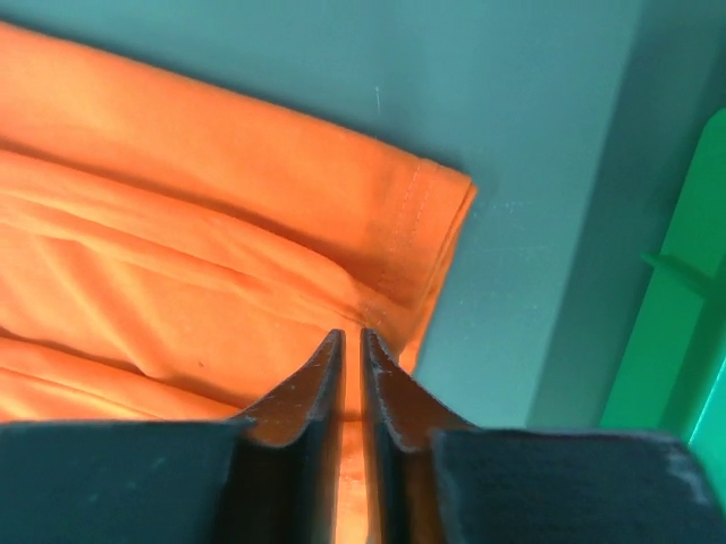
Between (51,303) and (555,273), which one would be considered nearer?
(555,273)

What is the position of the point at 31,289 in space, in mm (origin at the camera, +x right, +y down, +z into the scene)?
(-139, 6, 184)

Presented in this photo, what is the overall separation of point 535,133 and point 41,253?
0.638 feet

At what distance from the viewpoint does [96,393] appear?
190 mm

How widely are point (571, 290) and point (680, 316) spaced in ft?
0.121

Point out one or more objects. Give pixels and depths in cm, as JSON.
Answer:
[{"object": "hem", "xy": [402, 244], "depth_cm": 15.7}]

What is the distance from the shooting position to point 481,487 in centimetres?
4.2

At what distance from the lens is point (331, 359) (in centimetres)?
12.1

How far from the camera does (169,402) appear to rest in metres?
0.190

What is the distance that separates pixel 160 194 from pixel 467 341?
0.425 feet

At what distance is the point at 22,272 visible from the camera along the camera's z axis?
182 millimetres

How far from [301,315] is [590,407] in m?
0.125

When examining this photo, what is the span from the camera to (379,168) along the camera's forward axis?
0.151 m

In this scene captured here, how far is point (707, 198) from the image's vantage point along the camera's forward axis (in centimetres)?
13.2

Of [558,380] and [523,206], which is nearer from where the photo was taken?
[523,206]

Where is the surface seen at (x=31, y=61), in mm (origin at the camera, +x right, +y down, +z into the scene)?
(-114, -73, 151)

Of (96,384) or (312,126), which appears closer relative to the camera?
(312,126)

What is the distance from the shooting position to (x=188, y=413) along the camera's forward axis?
19.0 cm
